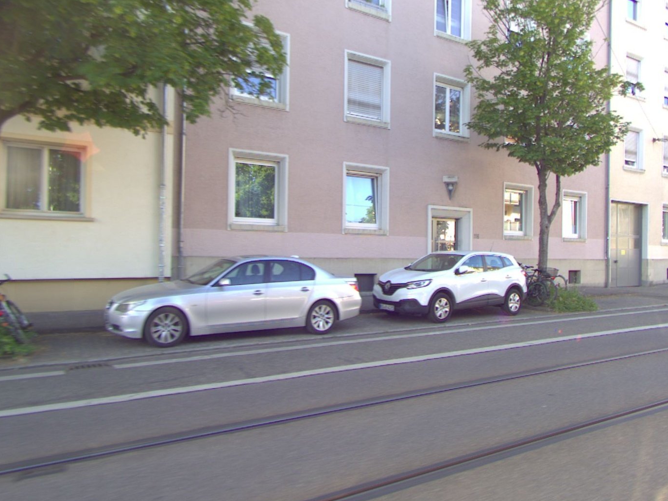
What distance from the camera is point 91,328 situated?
880 cm

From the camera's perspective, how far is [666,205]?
2364 cm

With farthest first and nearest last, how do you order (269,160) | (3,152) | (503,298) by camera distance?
(269,160), (503,298), (3,152)

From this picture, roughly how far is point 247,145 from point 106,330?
5.80 metres

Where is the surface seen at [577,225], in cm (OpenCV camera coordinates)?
(1013, -99, 1991)

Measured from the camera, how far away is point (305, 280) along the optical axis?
9.13 meters

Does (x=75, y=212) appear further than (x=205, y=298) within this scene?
Yes

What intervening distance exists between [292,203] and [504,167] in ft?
28.2

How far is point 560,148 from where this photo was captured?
13.1 m

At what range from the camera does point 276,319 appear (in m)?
8.86

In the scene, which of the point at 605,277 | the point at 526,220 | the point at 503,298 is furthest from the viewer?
the point at 605,277

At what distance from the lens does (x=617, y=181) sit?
831 inches

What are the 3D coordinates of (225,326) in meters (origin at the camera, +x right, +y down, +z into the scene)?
(-1.99, 1.34, 8.80)

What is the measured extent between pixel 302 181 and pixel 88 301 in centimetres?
599

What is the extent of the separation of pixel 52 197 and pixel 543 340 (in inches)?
402

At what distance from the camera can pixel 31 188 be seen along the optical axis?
10.3 meters

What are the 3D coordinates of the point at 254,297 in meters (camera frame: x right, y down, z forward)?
(-1.42, 0.80, 8.52)

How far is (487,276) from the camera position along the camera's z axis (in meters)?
11.8

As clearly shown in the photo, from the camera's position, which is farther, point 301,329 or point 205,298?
point 301,329

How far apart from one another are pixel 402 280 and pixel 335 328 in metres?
2.32

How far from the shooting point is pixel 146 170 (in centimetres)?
1094

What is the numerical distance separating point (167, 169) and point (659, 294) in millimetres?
16402

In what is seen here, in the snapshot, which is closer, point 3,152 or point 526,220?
point 3,152
